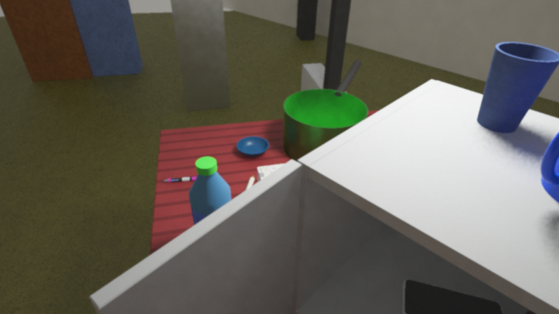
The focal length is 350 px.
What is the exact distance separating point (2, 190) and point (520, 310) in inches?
82.97

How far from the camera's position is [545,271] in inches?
10.10

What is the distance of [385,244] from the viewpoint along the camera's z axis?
620 mm

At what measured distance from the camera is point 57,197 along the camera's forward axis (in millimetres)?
1699

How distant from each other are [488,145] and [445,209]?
13.9 cm

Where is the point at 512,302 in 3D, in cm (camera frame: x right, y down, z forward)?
(35.8, 22.4, 53.0)

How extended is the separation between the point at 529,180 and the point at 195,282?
0.336 m

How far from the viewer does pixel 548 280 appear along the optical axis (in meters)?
0.250

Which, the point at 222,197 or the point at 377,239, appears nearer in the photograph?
the point at 222,197

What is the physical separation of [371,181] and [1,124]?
265.1 cm

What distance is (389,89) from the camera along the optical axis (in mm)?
2801

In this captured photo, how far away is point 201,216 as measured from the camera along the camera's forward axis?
1.774 feet

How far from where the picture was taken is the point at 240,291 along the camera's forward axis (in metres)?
0.369

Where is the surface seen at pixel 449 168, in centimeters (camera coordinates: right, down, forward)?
(17.6, 1.2, 35.8)

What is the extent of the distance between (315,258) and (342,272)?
0.117 metres

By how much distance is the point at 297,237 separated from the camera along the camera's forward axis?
427mm

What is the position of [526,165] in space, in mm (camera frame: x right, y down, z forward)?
(261, 9, 366)

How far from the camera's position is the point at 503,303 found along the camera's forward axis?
0.528 metres

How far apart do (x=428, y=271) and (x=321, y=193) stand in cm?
29.8
